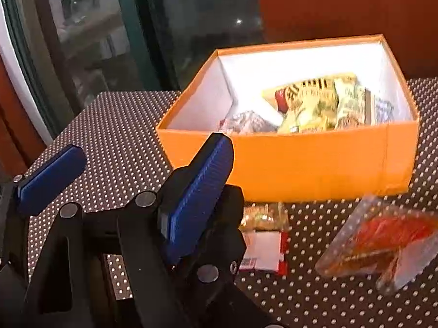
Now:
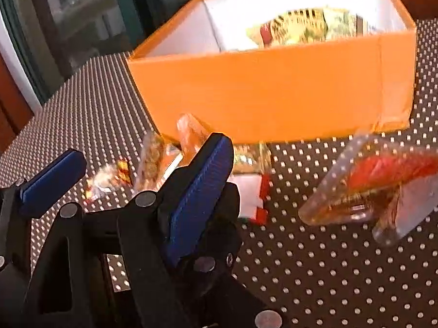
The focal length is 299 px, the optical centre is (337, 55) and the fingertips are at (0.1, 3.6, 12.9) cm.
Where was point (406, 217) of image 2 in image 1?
[403, 272]
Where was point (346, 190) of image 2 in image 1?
[354, 247]
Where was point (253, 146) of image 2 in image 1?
[272, 205]
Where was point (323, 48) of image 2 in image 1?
[337, 136]
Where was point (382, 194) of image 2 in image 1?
[385, 254]
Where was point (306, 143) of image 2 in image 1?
[319, 204]
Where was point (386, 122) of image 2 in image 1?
[389, 188]
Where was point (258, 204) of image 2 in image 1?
[280, 258]
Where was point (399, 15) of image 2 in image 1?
[403, 94]
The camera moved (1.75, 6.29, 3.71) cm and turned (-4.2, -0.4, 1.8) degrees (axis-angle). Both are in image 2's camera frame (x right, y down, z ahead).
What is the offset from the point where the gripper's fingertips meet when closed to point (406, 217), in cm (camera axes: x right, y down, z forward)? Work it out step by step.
Same point in image 1: (403, 272)
Lens distortion: too large to triangulate
Depth ~ 18.6 cm
Right of the camera ~ 4.9 cm
Down from the camera ~ 11.5 cm
From the fingertips = (right, down, depth) - fingertips = (4.9, 11.5, 18.6) - (0.1, 3.6, 12.9) = (4.8, 7.9, 5.7) cm
Between the fingers? no
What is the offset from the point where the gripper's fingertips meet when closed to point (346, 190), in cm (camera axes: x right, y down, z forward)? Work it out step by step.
Same point in image 1: (354, 247)
Lens distortion: too large to triangulate
Depth ~ 24.2 cm
Right of the camera ~ 0.7 cm
Down from the camera ~ 11.8 cm
From the fingertips = (right, down, depth) - fingertips = (0.7, 11.8, 24.2) - (0.1, 3.6, 12.9) = (0.6, 8.2, 11.3) cm
Between the fingers? no
